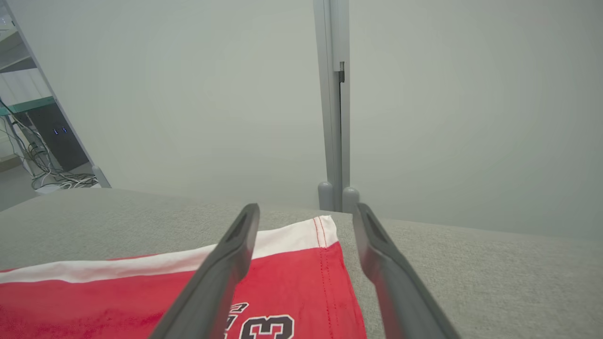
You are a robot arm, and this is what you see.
* **the spot at (476, 158) z-depth:** 42.5 centimetres
* **the grey upright post at (333, 104) z-depth:** 49.1 centimetres
* **the spot at (558, 230) z-depth:** 42.7 centimetres
* **the spot at (142, 59) z-depth:** 60.3 centimetres
* **the spot at (460, 140) z-depth:** 42.0 centimetres
